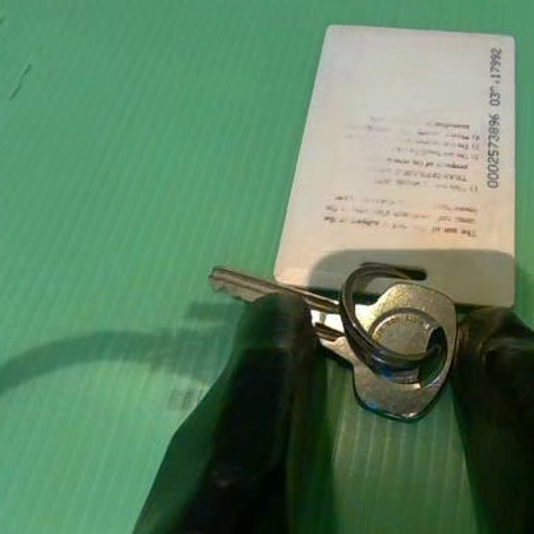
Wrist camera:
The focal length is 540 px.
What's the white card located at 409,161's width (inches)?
2.0 inches.
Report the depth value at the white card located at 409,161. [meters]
0.120 meters.
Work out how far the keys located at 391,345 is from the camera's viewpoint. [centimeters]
10.1 centimeters.
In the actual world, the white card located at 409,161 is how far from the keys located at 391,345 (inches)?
1.8 inches.
